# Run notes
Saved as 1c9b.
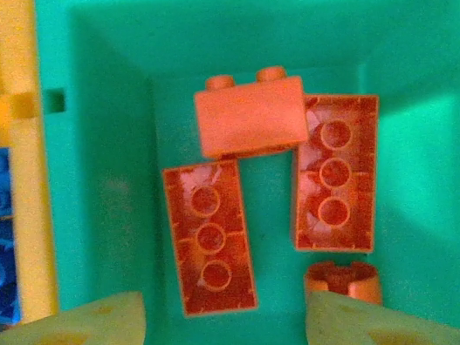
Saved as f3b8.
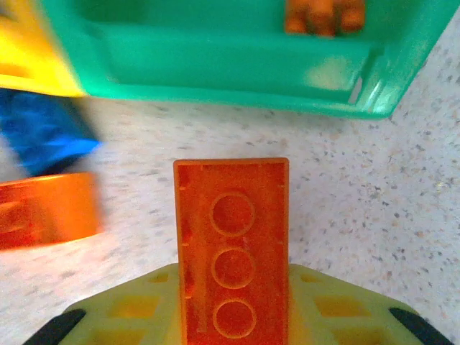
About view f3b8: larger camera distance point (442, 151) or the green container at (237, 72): Point (442, 151).
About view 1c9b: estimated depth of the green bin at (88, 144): 9 cm.
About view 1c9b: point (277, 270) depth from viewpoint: 16 cm.
